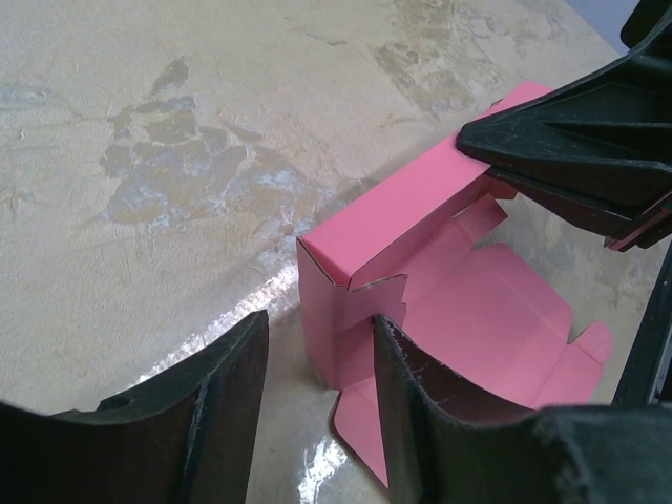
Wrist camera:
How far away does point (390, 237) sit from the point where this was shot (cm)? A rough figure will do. Point (390, 237) sits about 14 centimetres away.
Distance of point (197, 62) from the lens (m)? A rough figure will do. It's about 0.25 metres away.
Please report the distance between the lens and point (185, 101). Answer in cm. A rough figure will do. Point (185, 101) sits about 23 centimetres away.
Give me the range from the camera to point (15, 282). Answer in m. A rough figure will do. Around 0.16 metres.
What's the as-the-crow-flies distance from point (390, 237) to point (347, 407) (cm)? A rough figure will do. I'd say 9 centimetres.
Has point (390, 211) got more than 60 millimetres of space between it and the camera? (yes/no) Yes
